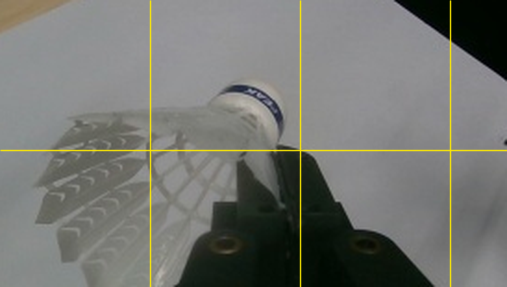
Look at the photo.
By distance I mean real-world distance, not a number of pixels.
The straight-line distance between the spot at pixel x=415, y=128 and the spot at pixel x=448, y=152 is 38 mm.
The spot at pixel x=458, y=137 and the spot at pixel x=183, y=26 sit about 289 mm from each other.
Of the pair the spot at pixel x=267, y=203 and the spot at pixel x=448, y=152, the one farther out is the spot at pixel x=448, y=152.
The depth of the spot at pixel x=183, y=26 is 390 mm.
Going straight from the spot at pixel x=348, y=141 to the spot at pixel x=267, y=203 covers 295 mm.
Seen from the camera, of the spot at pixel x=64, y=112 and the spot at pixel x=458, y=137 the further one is the spot at pixel x=458, y=137.
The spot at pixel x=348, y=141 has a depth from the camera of 370 mm.
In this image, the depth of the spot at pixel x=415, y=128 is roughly 397 mm.
